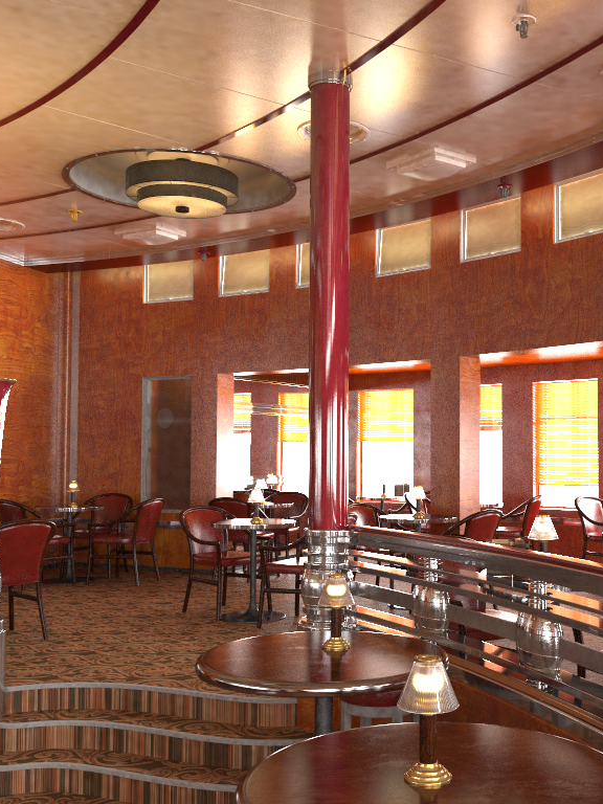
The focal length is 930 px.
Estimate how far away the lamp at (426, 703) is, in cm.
194.6
